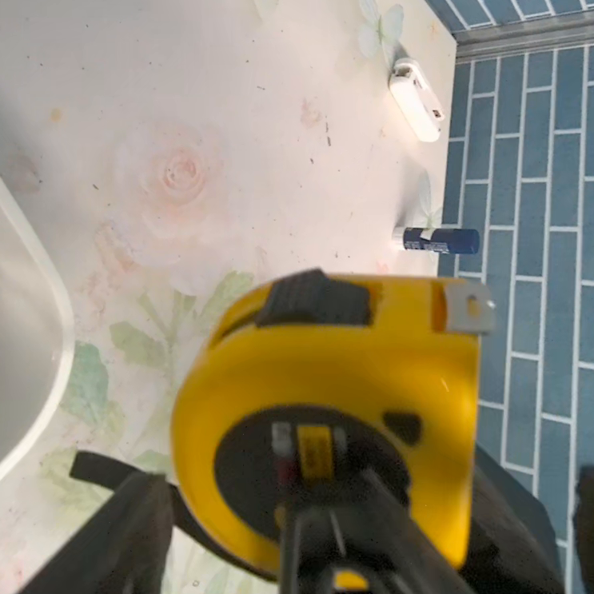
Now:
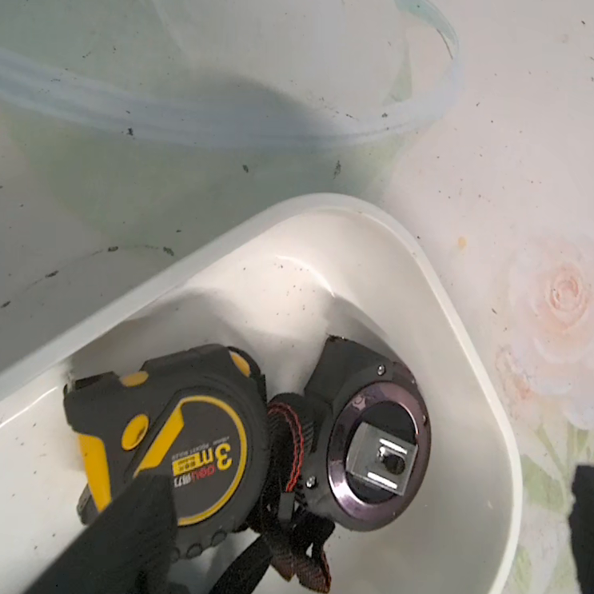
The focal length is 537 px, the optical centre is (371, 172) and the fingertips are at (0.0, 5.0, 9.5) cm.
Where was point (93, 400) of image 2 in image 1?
out of view
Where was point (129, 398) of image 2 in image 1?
out of view
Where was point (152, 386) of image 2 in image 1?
out of view
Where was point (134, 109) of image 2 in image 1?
out of view
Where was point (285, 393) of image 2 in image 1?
out of view
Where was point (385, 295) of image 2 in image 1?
out of view
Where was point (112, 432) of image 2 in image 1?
out of view
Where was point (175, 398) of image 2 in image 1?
out of view
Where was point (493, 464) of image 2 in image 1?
[43, 327]
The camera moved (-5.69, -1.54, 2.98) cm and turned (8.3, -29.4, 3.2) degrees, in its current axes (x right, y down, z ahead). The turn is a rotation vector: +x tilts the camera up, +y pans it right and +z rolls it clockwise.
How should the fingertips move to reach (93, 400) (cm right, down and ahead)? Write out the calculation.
Match in image 1: out of view, so can't triangulate
Estimated depth ≈ 17.9 cm
Right of the camera ≈ -9.2 cm
Down from the camera ≈ 7.0 cm
From the fingertips = (right, down, depth) - fingertips = (-9.2, 7.0, 17.9) - (0.0, 5.0, 9.5) = (-9.2, 2.0, 8.4) cm
Between the fingers? no
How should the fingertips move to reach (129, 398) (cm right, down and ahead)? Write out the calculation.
Match in image 1: out of view, so can't triangulate
Estimated depth ≈ 18.3 cm
Right of the camera ≈ -8.2 cm
Down from the camera ≈ 7.2 cm
From the fingertips = (right, down, depth) - fingertips = (-8.2, 7.2, 18.3) - (0.0, 5.0, 9.5) = (-8.2, 2.2, 8.8) cm
Between the fingers? no
